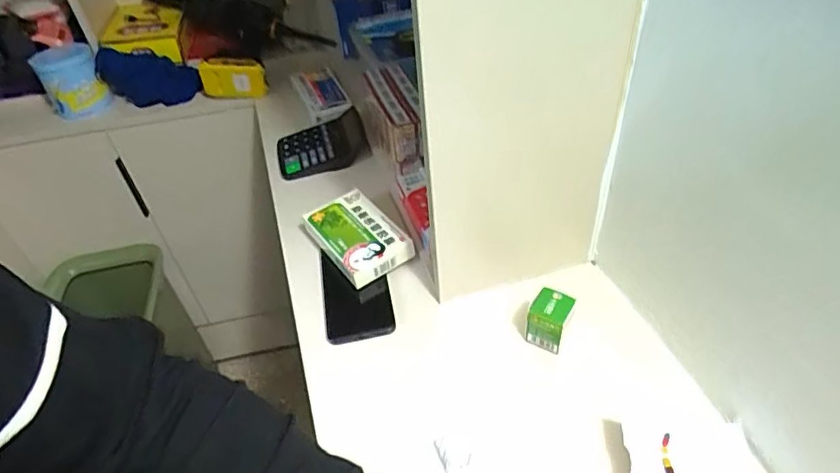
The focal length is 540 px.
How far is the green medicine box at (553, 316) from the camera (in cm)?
58.9
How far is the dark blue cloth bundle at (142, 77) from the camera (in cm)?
98.9
